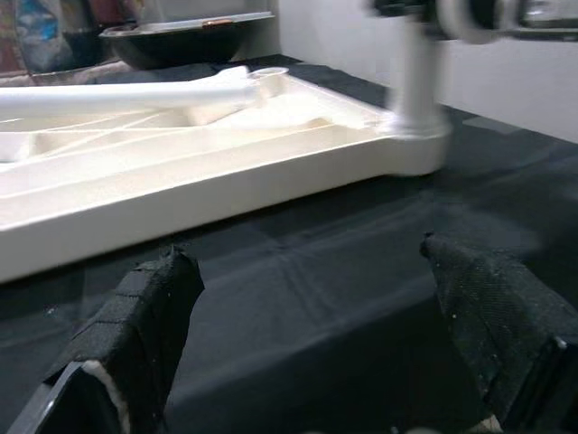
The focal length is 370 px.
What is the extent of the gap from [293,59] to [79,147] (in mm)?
726

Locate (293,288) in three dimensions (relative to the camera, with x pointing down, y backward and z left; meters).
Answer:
(0.041, -0.210, -0.001)

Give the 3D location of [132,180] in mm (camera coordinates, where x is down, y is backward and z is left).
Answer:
(-26, -257, 112)

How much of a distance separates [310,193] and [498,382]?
22.3 centimetres

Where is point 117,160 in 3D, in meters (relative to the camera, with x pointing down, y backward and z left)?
(-0.045, -0.290, 0.138)

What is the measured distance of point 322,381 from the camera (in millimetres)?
169

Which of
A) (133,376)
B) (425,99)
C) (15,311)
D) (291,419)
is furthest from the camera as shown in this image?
(425,99)

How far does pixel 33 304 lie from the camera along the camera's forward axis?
0.21 metres

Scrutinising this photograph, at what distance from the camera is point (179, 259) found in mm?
92

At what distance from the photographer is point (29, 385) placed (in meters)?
0.16

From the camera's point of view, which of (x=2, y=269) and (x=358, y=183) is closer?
(x=2, y=269)

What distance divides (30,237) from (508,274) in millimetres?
238

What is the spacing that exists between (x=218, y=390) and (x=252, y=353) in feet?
0.07

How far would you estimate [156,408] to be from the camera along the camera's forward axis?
7.4 cm

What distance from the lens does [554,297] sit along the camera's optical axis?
2.68 inches

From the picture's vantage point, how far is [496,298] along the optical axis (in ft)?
0.24

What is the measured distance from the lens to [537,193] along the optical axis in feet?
0.96

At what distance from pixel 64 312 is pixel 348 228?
0.18 meters

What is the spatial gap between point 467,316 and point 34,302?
0.23m

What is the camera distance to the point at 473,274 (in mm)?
82

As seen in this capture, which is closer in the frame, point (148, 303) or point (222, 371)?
point (148, 303)

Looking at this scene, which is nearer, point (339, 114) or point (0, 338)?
point (0, 338)

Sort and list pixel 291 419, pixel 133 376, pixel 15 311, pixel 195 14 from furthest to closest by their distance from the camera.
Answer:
pixel 195 14
pixel 15 311
pixel 291 419
pixel 133 376
